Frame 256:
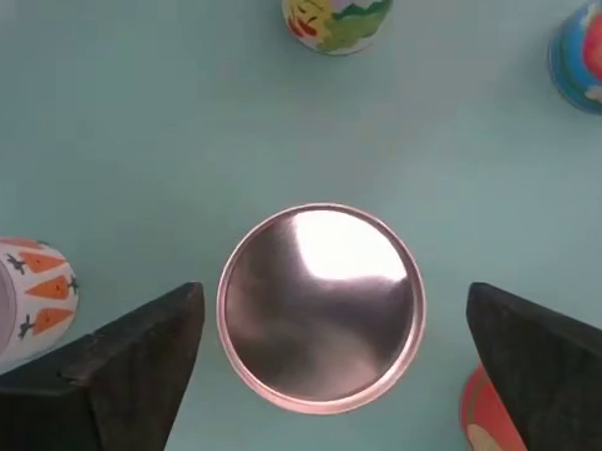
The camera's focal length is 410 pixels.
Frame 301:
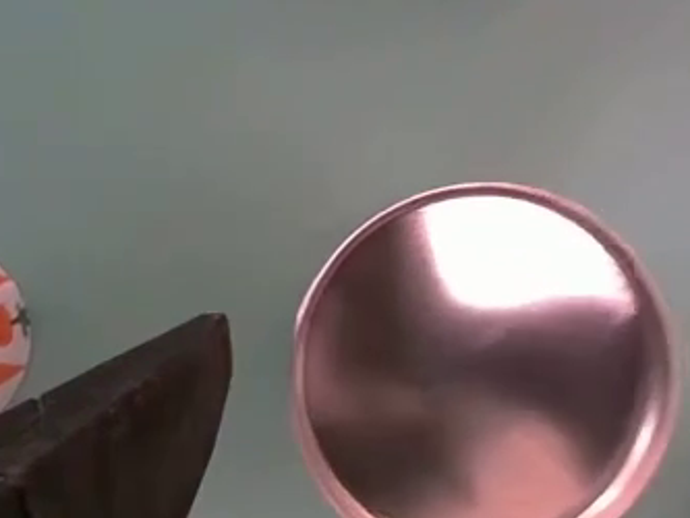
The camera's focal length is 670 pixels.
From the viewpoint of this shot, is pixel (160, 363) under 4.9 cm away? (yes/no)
no
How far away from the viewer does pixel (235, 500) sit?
around 21.3 cm
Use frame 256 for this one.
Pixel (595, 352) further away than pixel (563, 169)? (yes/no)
no
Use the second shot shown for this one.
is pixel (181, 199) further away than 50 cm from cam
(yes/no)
no
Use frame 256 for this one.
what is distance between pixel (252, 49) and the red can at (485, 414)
around 23.4 cm
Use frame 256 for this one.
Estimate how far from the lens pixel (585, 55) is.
around 22.3 cm
